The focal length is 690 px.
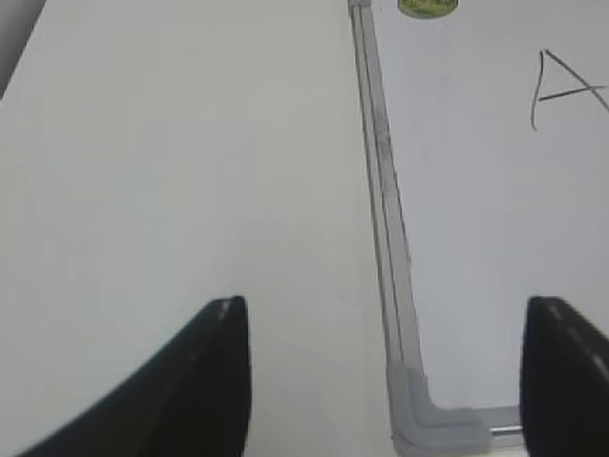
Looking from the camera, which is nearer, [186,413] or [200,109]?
[186,413]

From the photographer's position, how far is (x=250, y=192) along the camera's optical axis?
48.8 centimetres

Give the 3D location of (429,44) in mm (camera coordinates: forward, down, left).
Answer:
(565, -154, -104)

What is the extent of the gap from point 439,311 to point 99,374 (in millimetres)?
197

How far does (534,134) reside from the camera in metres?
0.484

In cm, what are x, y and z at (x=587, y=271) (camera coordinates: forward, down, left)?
(41.0, 2.6, -16.9)

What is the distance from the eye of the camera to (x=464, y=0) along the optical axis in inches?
23.56

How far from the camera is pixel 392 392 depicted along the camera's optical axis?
1.244ft

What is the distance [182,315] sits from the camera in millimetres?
433

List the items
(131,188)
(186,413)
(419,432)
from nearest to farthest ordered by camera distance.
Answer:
1. (186,413)
2. (419,432)
3. (131,188)

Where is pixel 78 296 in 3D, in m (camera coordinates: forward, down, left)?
(0.452, 0.041, 0.140)

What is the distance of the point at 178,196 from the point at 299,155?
9.0 centimetres

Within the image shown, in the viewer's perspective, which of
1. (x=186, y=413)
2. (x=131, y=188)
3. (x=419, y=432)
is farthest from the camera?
(x=131, y=188)

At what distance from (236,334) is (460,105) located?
437mm

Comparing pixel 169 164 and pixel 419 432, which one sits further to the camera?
pixel 169 164

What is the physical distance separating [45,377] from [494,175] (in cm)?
30.4

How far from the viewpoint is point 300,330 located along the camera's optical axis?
1.359ft

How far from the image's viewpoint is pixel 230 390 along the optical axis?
0.110 metres

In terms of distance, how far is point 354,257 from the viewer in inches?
17.38

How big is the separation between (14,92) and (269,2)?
233 millimetres

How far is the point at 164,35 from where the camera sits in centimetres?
62.2
